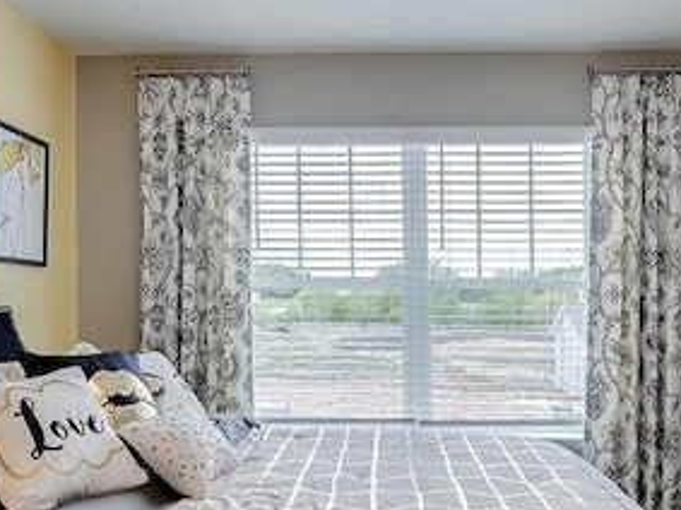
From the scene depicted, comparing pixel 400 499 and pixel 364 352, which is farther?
pixel 364 352

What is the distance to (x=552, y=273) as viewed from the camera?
370cm

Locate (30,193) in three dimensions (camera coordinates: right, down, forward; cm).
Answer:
(-138, -26, 336)

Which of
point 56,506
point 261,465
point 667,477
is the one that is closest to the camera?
point 56,506

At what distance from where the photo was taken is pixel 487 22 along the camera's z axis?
326 centimetres

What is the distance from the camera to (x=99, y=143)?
3.84 metres

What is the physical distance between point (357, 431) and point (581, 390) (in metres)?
1.35

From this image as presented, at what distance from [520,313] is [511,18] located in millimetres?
1454

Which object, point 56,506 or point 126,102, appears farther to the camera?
point 126,102

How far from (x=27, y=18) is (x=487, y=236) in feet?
7.79

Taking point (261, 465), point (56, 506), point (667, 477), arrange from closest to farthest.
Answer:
point (56, 506) < point (261, 465) < point (667, 477)

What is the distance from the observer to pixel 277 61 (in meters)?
3.77

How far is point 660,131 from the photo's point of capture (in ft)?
11.6

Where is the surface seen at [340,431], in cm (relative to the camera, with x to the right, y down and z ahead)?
(1, 74, 296)

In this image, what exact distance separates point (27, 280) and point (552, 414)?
2.63 m

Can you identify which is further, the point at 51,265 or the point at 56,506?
the point at 51,265

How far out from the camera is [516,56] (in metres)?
3.67

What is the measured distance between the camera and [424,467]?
2285 mm

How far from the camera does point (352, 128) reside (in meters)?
3.73

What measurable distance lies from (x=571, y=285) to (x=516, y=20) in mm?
1350

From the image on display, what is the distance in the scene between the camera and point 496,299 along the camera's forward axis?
371 cm

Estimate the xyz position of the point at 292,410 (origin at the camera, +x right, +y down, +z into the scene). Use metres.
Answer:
(-0.24, 0.82, 3.75)

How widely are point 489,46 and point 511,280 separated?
46.3 inches
